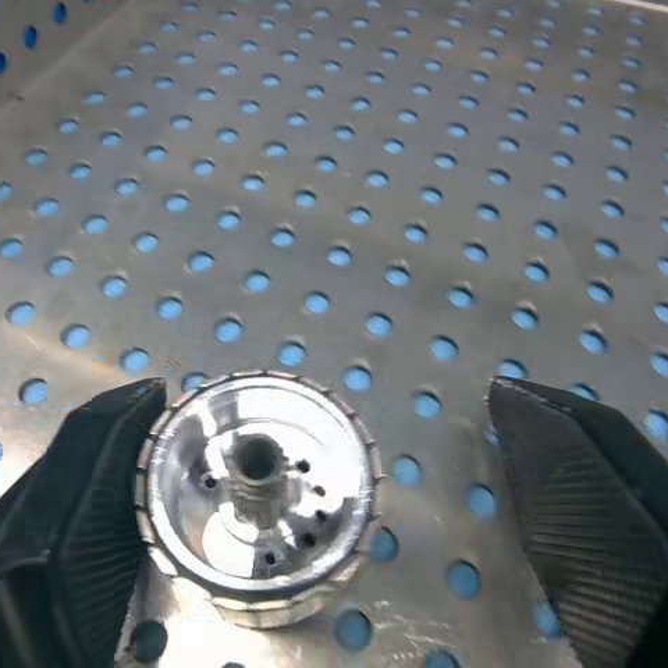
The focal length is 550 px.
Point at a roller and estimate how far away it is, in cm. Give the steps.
Pixel: (259, 493)
Endpoints: (160, 417), (358, 565)
Span in pixels = sqrt((358 - 160)^2 + (565 - 417)^2) = 247 px
Actual span: about 3.8 cm
Depth = focal length * actual span / span in pixels = 550 * 3.8 / 247 = 8.5 cm
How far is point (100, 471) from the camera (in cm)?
7.4
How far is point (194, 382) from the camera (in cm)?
12.4
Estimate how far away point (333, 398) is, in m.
0.093
